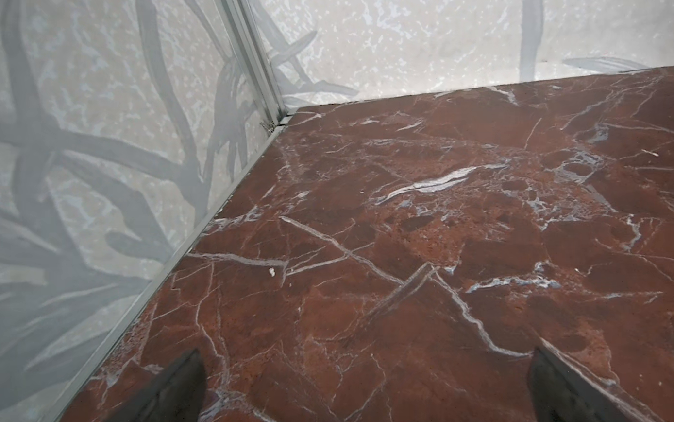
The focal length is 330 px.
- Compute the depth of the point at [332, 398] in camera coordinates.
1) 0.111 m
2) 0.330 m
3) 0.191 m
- 3) 0.191 m
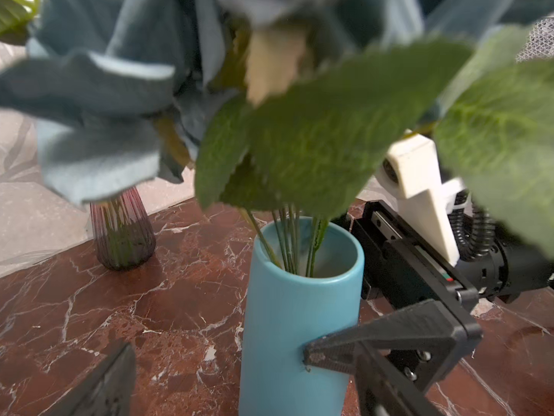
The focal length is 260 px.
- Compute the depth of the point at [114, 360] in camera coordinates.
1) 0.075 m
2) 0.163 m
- 1) 0.075 m
